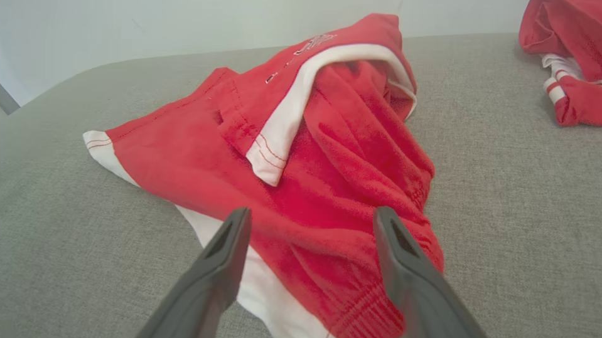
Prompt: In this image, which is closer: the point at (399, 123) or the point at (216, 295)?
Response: The point at (216, 295).

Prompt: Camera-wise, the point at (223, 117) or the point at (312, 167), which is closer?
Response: The point at (312, 167).

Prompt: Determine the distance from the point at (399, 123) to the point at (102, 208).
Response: Approx. 8.7 inches.

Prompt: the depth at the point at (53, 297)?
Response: Approx. 7.5 inches.

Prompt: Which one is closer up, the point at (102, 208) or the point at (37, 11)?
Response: The point at (102, 208).

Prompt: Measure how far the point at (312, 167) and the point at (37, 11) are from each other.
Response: Approx. 38.0 inches.

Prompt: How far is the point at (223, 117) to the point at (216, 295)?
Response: Approx. 6.2 inches.

